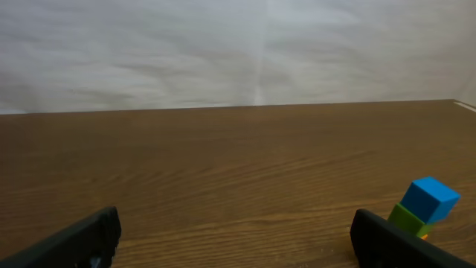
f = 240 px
Question: In order to align with the blue cube seen at (430, 199), should the arm translate left or right?
Answer: right

Question: remaining end effector advance to the blue cube seen at (430, 199)?
Answer: 102 mm

Question: In which direction and by how much should the end effector translate sideways to align with the green cube seen at (402, 218)?
Answer: right by 157 mm

Question: What is the forward (approach-axis) distance from the jaw tips to the green cube seen at (402, 218)?
Answer: 110 mm

